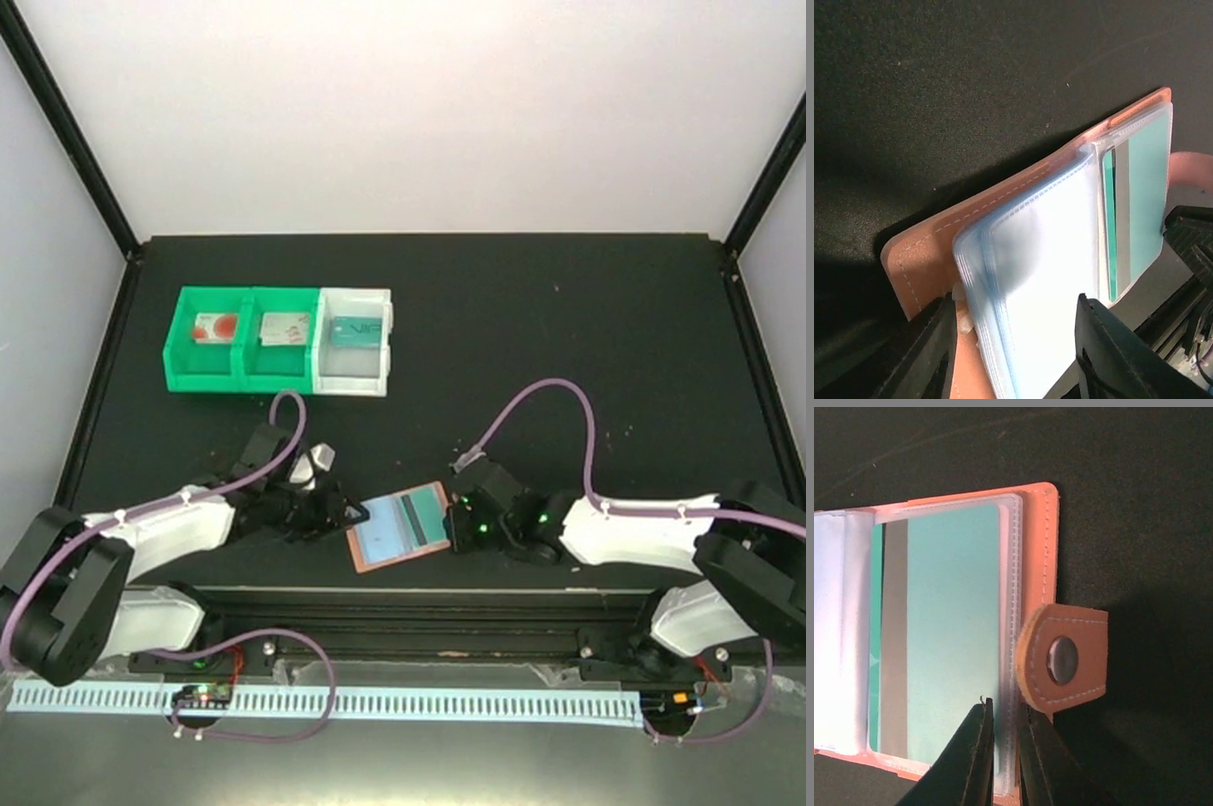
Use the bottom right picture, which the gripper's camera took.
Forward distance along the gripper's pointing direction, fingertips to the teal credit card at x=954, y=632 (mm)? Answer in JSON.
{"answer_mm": 21}
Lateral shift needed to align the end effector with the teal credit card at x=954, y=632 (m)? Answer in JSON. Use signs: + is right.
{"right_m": -0.017}
